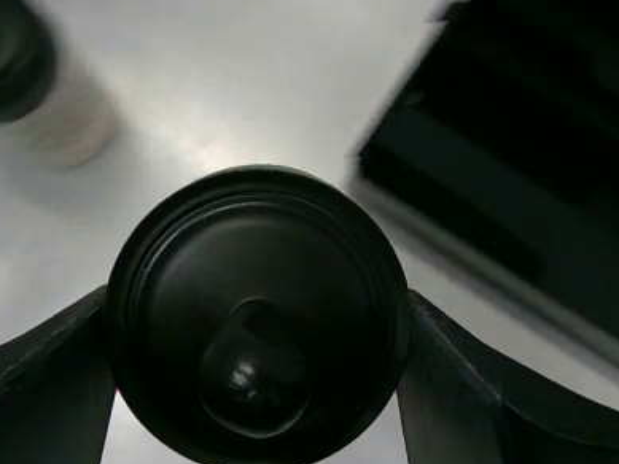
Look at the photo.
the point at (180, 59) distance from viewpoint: 362 mm
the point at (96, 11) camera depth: 364 mm
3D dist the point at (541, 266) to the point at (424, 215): 72 mm
